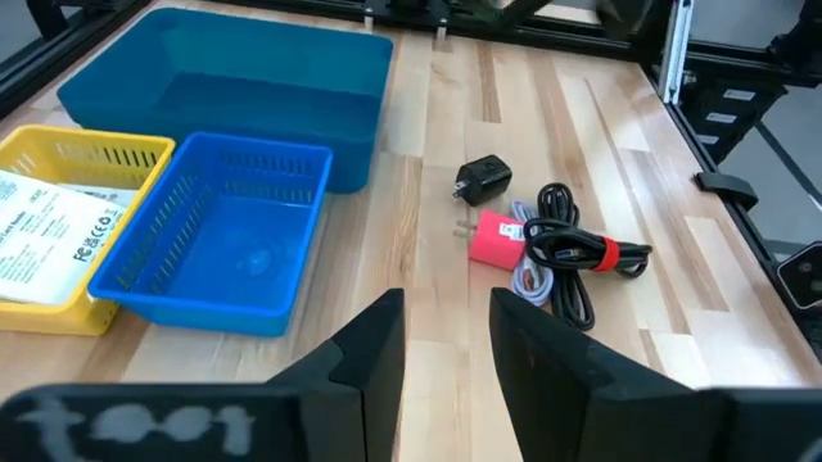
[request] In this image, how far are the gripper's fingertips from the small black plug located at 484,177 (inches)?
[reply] 10.7 in.
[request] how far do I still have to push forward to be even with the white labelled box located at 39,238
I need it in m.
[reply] Still 0.139 m.
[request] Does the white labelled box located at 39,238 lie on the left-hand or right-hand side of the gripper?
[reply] It's left for the white labelled box located at 39,238.
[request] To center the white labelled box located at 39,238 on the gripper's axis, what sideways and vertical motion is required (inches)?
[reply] Aligning the claw with the white labelled box located at 39,238 in gripper coordinates takes 9.4 in to the left and 1.3 in down.
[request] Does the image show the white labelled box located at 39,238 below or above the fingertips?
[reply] In the image, the white labelled box located at 39,238 is above the fingertips.
